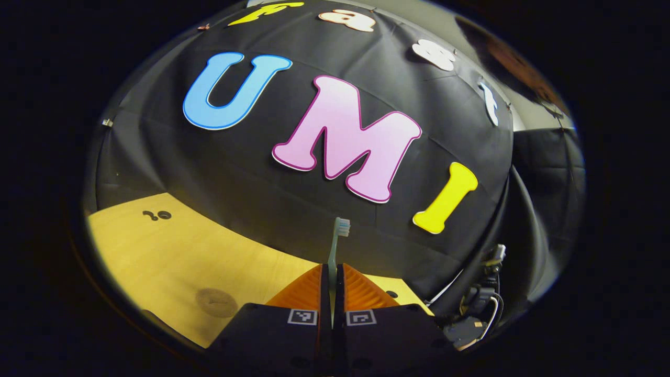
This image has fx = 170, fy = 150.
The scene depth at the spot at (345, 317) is 6.3 centimeters.
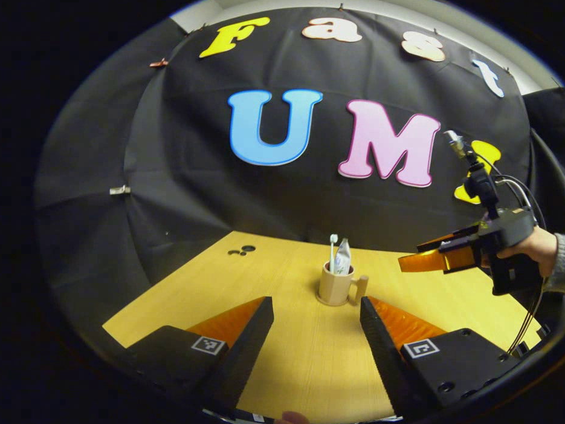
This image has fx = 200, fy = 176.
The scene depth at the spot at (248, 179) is 72.2 centimeters.
